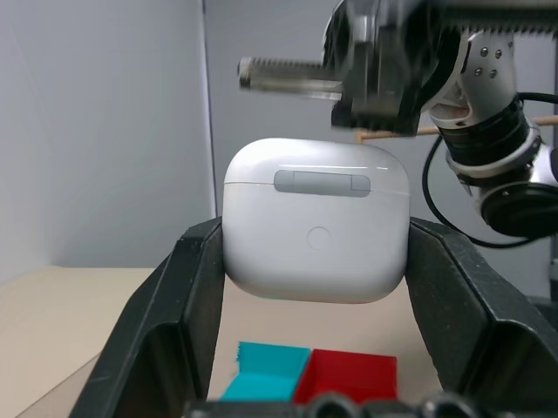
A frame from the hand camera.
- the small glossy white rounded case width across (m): 0.050
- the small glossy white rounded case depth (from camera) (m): 0.090
